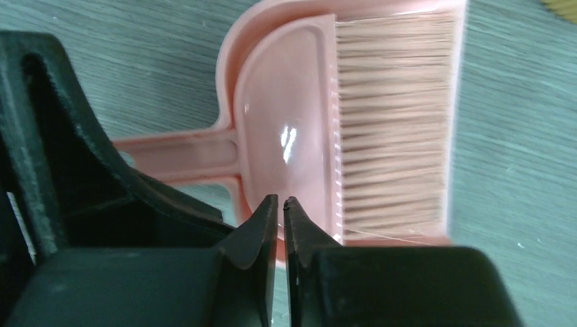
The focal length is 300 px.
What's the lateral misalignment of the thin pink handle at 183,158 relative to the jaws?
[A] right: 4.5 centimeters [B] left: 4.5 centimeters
[B] left: 4.5 centimeters
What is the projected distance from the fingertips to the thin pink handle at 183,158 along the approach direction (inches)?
0.4 inches.
